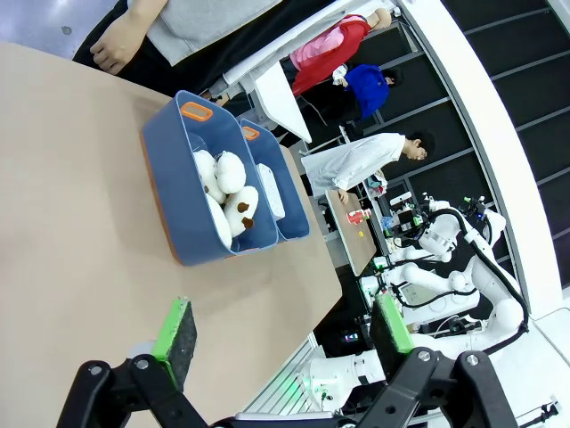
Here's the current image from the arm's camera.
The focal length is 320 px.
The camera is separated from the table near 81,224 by thirty-four centimetres.
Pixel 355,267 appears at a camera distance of one hundred ninety-five centimetres.
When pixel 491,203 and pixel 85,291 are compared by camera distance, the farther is pixel 491,203.
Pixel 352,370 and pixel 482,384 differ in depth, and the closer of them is pixel 482,384.
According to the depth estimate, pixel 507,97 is three hundred forty-nine centimetres from the camera.
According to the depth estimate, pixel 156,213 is forty-seven centimetres from the camera.
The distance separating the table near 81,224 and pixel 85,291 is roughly eight centimetres.
